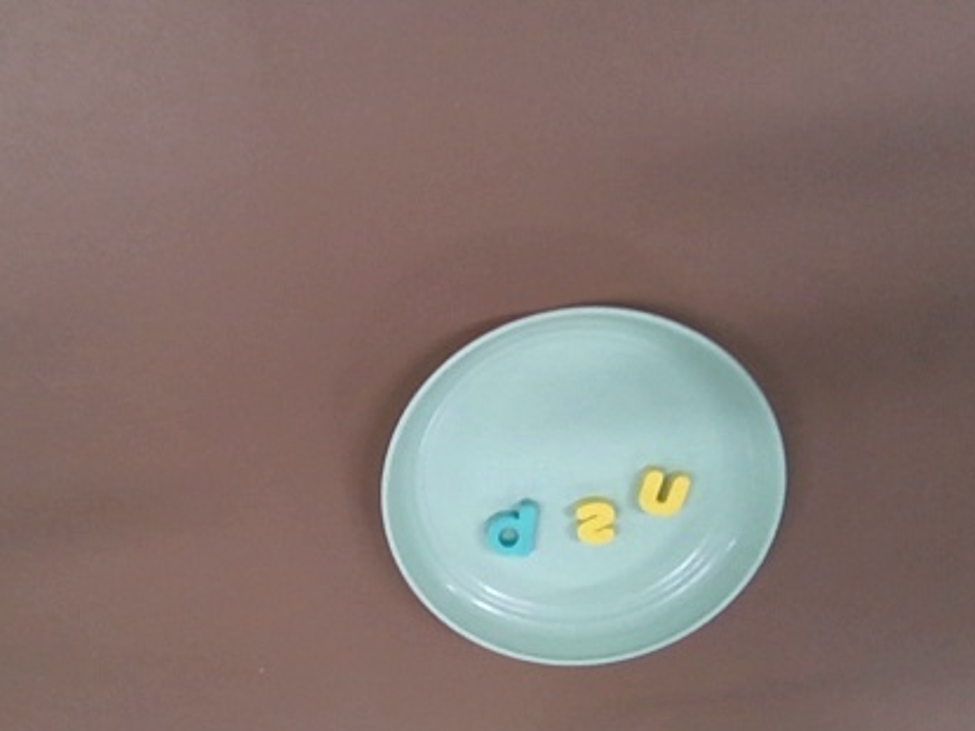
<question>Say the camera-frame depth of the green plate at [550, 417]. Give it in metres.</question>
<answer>0.458 metres</answer>
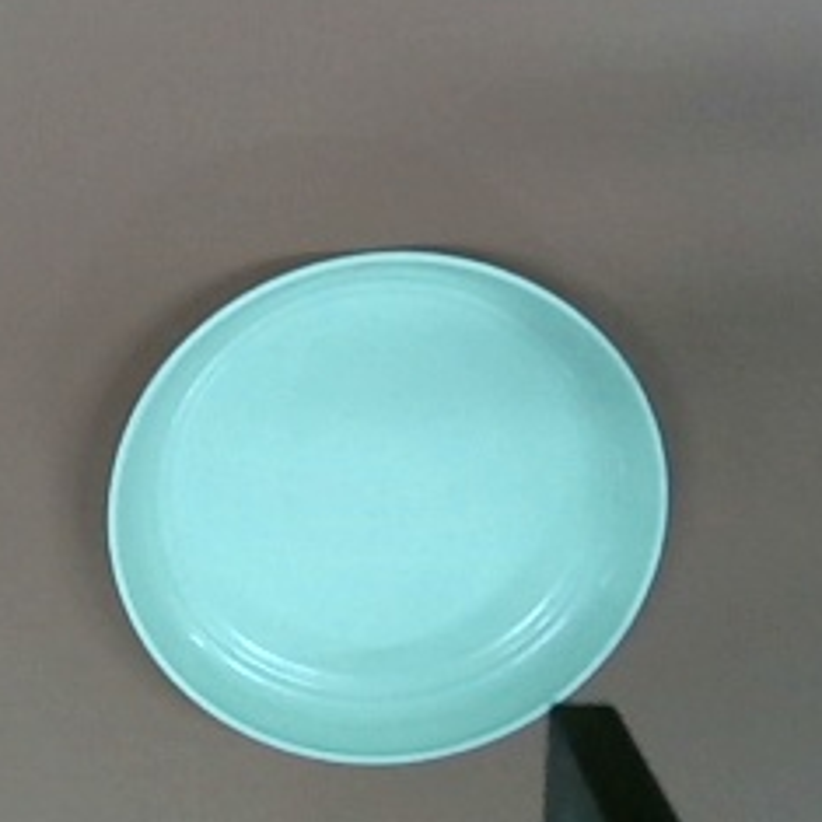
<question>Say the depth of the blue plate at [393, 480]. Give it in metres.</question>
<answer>0.496 metres</answer>
